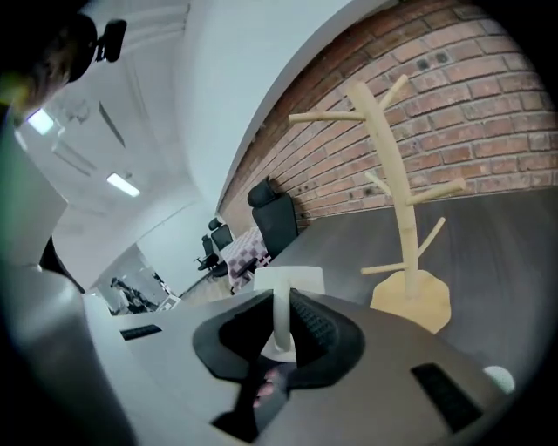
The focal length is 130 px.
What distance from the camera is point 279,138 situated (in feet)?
2.301

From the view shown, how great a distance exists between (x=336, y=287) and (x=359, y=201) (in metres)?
0.439

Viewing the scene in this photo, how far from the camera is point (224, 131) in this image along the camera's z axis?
0.811 metres

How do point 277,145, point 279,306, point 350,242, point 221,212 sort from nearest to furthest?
point 279,306
point 350,242
point 277,145
point 221,212

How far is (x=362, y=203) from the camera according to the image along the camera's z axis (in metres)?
0.570

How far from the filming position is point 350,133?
43.2cm

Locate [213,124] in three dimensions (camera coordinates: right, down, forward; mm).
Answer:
(-563, -825, 854)

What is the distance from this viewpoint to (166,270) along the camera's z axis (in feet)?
9.589

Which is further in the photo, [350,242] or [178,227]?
[178,227]

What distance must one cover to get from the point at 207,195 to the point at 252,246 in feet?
7.147

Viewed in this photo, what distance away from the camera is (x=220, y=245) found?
227.3 cm

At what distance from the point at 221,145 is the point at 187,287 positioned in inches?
159.25

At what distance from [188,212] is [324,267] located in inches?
161.97

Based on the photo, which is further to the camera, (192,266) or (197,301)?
(192,266)

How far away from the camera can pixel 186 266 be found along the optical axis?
322.3cm

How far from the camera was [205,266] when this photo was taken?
299.0 centimetres

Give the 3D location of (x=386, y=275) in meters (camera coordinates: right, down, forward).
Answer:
(0.250, 0.122, 0.255)
